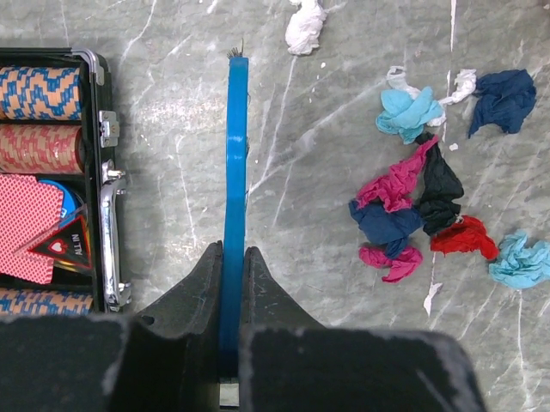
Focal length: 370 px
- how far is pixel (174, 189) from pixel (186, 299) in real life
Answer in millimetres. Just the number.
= 248
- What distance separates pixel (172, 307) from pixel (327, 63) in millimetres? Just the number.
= 269
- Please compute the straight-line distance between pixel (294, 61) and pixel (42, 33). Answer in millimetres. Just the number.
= 214
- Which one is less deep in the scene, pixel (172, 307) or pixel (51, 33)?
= pixel (172, 307)
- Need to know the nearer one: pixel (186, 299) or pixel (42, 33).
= pixel (186, 299)
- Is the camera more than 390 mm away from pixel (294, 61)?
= No.
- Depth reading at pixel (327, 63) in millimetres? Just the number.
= 304
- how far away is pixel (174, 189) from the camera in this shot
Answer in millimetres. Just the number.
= 325
